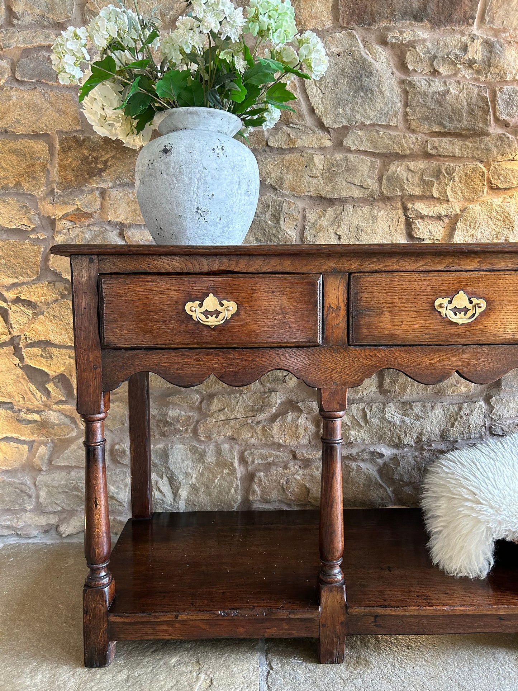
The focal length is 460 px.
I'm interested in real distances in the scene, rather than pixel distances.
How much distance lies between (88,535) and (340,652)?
0.62m

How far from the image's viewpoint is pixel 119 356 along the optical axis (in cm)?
97

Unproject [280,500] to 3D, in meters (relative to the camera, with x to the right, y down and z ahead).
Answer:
(0.07, 0.53, 1.56)

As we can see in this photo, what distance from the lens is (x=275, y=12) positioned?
1.02 meters

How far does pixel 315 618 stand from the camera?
3.34ft

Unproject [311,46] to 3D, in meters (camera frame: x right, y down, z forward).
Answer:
(0.13, -0.72, 1.11)

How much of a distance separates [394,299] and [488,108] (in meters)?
0.93

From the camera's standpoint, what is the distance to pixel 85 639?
1026 mm

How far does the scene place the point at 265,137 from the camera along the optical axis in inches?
57.9

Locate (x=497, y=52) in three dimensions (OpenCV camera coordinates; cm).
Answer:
(75, -92, 145)

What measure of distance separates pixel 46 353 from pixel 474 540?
137cm

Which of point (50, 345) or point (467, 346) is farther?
point (50, 345)

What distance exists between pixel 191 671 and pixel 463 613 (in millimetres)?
620

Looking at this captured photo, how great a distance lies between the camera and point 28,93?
1.46m

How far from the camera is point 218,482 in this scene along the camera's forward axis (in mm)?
1548

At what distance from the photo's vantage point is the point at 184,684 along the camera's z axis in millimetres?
989

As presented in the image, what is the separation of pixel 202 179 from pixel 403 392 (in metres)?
0.95

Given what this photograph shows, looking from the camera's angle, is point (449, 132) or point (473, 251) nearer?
point (473, 251)

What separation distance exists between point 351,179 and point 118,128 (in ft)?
2.38

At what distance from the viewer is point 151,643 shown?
1.12 m

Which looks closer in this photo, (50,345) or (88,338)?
(88,338)
